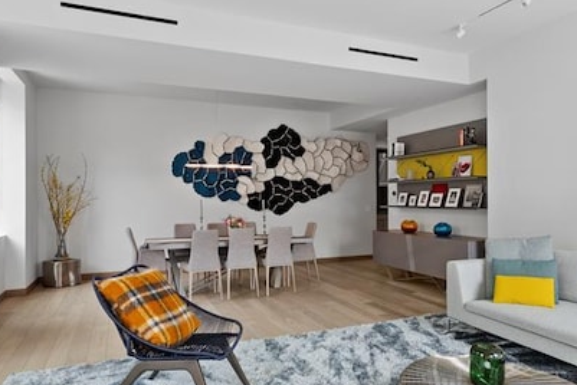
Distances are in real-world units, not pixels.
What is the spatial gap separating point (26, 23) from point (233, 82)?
2.07 meters

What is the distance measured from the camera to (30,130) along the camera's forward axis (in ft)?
20.5

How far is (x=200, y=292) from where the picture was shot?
19.4ft

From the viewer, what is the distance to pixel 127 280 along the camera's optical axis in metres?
2.74

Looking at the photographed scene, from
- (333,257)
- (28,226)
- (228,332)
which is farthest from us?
(333,257)

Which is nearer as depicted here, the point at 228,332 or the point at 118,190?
the point at 228,332

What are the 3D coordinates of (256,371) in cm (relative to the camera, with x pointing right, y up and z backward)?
(-21, -125, -319)

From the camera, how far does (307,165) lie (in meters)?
8.29

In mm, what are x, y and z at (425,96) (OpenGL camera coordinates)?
(1801, 1253, -5853)

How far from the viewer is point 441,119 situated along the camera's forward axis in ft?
20.5

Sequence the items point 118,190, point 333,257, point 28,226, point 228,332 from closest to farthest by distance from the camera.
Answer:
point 228,332 < point 28,226 < point 118,190 < point 333,257

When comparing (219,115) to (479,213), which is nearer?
(479,213)

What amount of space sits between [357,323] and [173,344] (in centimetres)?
212

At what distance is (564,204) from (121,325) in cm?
380

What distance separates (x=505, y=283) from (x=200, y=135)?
549 cm

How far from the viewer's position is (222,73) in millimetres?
4809

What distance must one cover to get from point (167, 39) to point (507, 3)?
2.91 metres

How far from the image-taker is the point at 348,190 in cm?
871

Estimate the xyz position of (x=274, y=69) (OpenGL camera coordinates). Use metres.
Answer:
(-0.13, 1.24, -4.64)

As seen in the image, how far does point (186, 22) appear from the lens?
13.2 ft

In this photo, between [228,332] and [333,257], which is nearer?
[228,332]

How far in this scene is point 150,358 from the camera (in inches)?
99.3

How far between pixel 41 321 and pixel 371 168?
6.14 metres
